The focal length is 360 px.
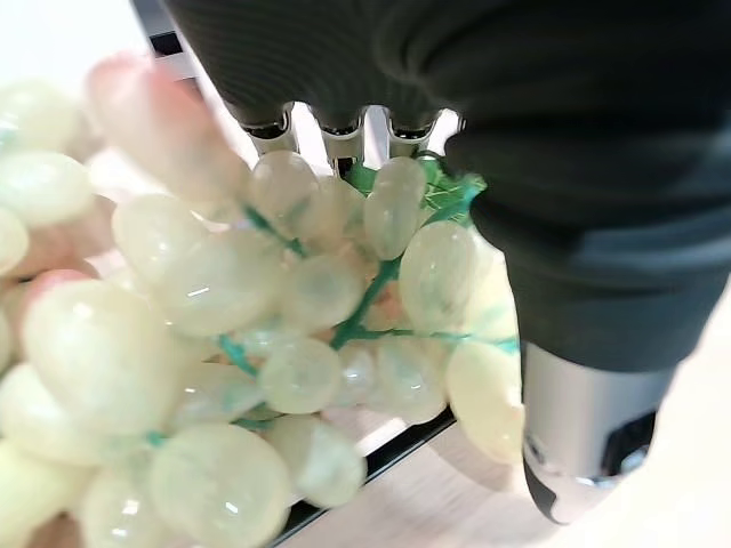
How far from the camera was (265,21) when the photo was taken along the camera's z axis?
0.194ft

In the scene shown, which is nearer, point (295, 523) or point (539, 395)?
point (539, 395)

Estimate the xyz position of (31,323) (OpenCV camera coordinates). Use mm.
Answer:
(-82, 7, 86)

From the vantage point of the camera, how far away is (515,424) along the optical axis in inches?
4.13

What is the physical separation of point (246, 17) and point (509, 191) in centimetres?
5.1

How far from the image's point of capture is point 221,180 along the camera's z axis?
10.5 centimetres

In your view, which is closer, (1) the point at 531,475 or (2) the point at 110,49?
(1) the point at 531,475

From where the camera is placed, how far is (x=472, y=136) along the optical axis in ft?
0.18

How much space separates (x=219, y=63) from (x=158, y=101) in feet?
0.11

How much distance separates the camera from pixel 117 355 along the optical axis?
0.285 ft

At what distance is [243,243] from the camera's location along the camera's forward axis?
0.10 metres

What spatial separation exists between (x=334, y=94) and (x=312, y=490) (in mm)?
103

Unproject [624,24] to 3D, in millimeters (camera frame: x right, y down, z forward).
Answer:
(25, -27, 35)

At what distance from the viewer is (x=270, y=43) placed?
0.07 metres

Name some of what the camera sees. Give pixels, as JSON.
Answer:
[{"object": "grapes", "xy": [229, 344]}]

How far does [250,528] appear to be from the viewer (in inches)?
3.41

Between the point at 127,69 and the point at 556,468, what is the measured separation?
5.45 inches

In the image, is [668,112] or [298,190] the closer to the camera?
[668,112]
